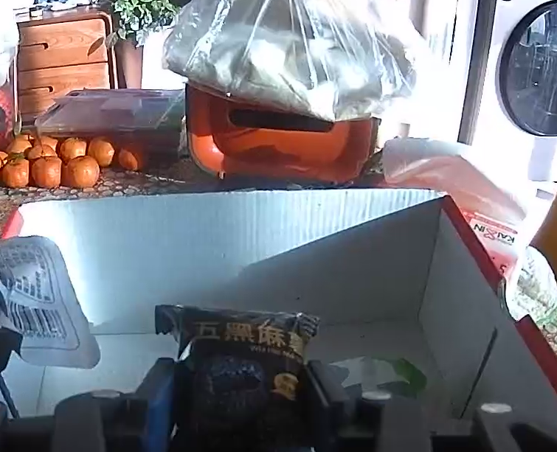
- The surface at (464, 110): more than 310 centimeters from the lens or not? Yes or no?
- No.
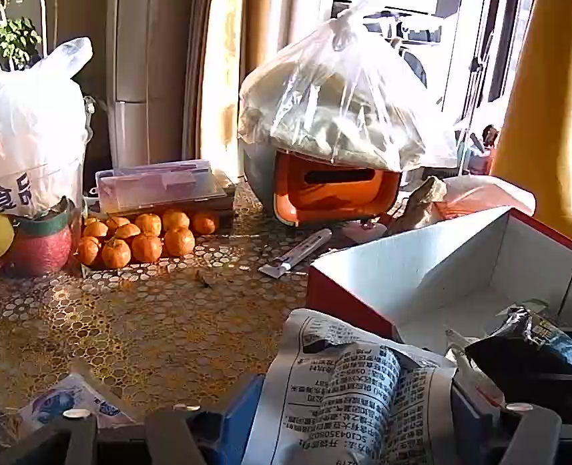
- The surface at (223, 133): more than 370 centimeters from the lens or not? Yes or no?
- No.
